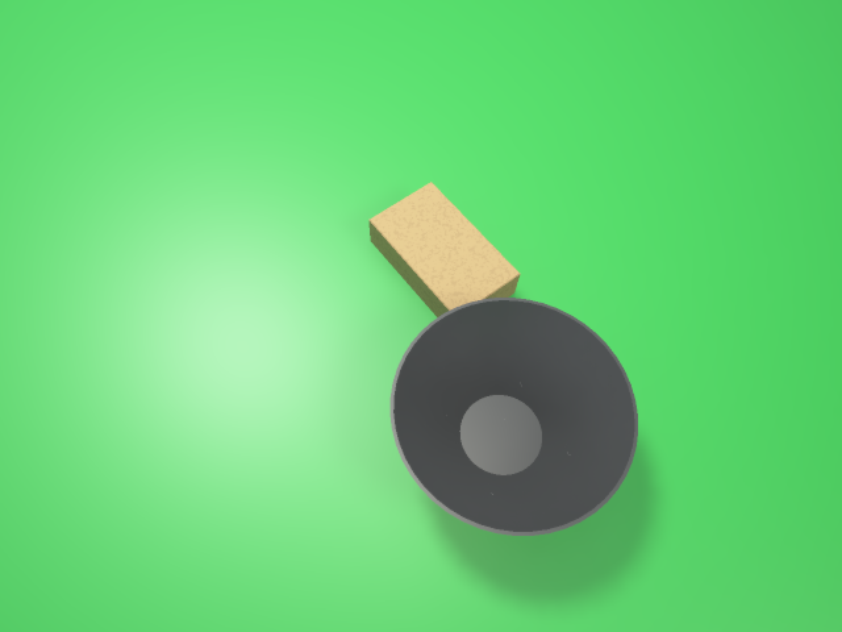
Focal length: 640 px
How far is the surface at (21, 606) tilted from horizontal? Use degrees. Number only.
0
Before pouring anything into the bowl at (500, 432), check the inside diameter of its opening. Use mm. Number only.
145
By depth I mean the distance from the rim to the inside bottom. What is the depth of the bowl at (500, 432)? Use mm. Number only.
57
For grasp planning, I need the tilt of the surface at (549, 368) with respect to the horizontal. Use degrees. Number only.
52
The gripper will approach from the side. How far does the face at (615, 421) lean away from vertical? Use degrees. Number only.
37
